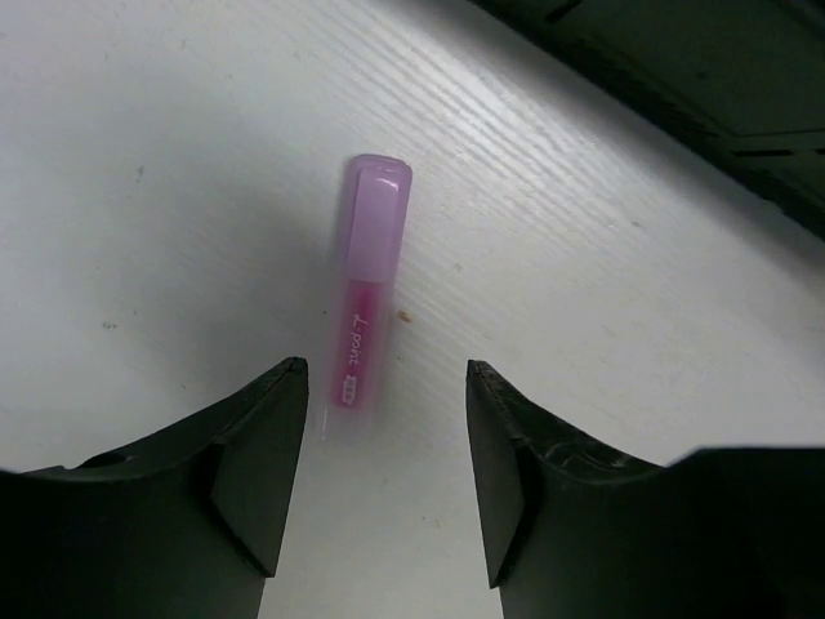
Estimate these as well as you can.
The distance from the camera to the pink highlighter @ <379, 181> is 17.9 centimeters.
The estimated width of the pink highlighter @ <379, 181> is 2.1 centimeters.
